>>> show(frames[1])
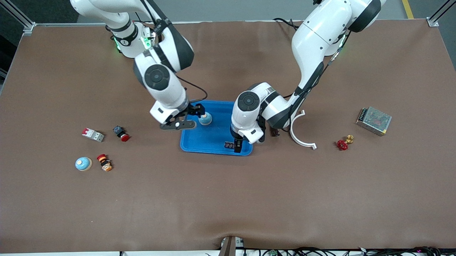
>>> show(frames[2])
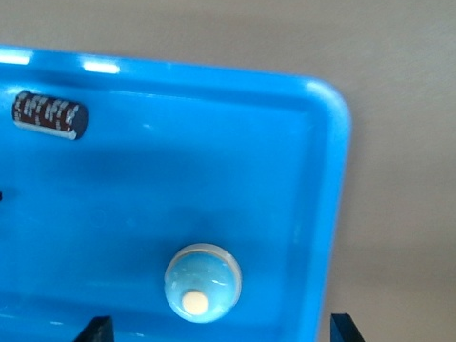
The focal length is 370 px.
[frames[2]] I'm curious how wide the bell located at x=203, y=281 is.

6.2 centimeters.

